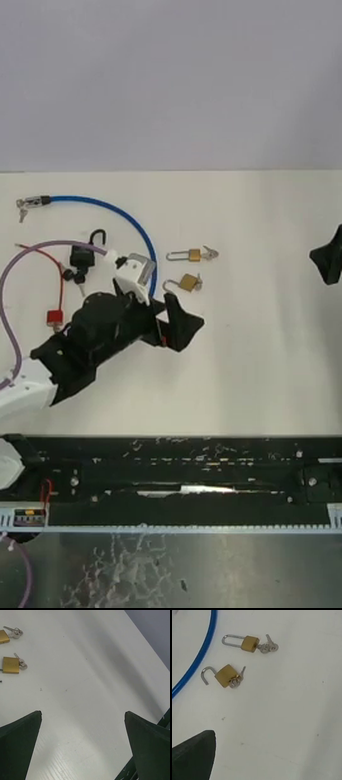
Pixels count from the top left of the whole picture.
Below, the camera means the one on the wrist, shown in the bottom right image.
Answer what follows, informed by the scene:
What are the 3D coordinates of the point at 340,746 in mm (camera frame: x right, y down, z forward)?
(130, 81, 398)

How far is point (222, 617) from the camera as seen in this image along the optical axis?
0.580 metres

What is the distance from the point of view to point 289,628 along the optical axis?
0.513 metres

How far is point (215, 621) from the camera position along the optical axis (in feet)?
1.893

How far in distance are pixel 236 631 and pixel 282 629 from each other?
3.79 inches

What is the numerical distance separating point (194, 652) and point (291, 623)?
0.206 metres

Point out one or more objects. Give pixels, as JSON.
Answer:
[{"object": "blue cable lock", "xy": [213, 613]}]

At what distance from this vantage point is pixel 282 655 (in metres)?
0.496

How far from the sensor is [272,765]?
422 mm

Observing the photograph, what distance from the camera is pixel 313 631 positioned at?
49.4 cm

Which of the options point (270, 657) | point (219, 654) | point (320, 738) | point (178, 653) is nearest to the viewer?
point (320, 738)

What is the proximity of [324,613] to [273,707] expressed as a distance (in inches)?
8.21

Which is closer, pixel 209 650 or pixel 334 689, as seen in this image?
pixel 334 689

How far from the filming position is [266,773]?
420 mm

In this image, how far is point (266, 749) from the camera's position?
43.5 cm

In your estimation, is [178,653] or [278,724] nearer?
[278,724]

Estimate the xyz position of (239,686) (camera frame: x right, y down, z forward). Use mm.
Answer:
(-32, -15, 500)

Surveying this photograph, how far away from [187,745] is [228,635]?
45.7 centimetres
